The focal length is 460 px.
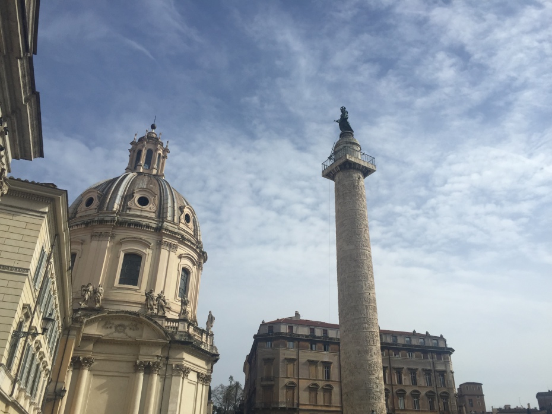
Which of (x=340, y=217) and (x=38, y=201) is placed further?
(x=340, y=217)

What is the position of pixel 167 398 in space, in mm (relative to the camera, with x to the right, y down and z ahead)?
(-6787, 11910, 28922)

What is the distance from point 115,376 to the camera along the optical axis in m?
28.9

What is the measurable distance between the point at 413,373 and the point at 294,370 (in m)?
14.4

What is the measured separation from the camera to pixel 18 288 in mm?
13500

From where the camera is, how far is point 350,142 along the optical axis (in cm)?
3688

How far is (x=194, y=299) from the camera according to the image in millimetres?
37188

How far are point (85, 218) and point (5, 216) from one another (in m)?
21.5

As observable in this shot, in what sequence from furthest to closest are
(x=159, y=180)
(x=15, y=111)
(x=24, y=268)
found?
(x=159, y=180) → (x=24, y=268) → (x=15, y=111)

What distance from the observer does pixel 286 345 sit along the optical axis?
49.1 m

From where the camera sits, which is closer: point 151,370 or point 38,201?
point 38,201

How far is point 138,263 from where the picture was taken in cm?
3438

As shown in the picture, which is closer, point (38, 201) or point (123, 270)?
point (38, 201)

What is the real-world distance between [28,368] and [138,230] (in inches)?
741

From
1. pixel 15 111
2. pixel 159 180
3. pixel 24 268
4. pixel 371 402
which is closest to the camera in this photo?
pixel 15 111

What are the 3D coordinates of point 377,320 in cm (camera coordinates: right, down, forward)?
(651, 729, 2984)

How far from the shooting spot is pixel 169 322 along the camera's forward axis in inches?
1250

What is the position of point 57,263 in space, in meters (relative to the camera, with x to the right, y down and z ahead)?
(-8.62, 2.23, 18.34)

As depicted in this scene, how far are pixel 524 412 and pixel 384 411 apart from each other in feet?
183

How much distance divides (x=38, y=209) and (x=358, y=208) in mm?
22624

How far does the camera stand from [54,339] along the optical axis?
23203 millimetres

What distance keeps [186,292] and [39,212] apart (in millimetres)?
22548

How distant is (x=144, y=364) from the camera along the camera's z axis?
29172mm
